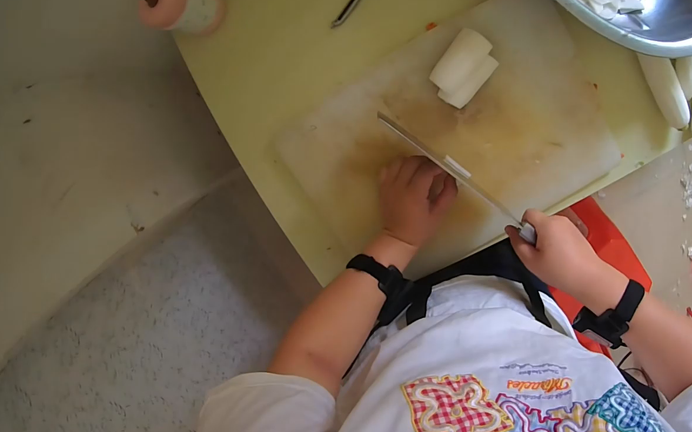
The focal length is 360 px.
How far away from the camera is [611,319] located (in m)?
0.30

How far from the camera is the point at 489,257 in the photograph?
53.0 centimetres

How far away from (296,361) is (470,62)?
1.278 feet

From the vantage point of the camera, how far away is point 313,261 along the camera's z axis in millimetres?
585

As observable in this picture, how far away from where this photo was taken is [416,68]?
17.42 inches

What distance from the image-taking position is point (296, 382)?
31.5 cm

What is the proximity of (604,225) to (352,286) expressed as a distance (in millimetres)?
847

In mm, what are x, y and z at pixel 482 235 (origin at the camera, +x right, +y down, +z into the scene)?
(206, 31, 521)

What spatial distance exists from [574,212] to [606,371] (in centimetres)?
80.5

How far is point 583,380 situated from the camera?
223mm

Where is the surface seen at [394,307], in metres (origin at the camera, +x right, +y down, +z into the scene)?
(0.062, 0.123, 0.472)

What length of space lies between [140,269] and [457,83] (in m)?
0.64

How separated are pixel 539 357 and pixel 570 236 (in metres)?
0.15

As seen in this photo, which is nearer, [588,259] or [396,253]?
[588,259]

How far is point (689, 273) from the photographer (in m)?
1.24

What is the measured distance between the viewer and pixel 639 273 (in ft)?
2.50

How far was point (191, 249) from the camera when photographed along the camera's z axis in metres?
0.79

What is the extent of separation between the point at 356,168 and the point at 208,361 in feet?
1.64

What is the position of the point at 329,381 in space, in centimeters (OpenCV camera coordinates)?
(-2.4, 17.8, 36.1)

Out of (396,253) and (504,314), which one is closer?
(504,314)
